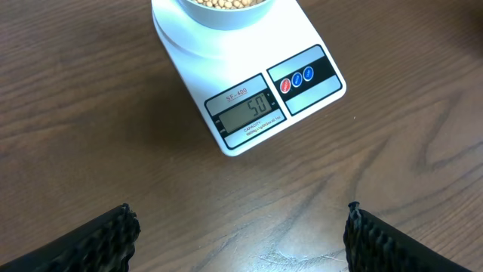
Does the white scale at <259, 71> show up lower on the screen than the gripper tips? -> No.
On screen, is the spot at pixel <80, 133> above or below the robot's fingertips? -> Above.
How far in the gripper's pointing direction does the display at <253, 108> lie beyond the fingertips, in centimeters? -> Approx. 16 cm.
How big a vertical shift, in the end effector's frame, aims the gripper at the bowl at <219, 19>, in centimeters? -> Up 7 cm.
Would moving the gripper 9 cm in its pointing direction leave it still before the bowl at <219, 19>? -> Yes.
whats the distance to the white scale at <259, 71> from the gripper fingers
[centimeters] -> Approx. 19 cm.
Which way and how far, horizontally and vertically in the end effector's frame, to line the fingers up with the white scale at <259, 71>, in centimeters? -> Right 2 cm; up 2 cm.
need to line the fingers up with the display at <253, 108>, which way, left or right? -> Right.
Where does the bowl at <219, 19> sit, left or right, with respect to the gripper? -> Left.
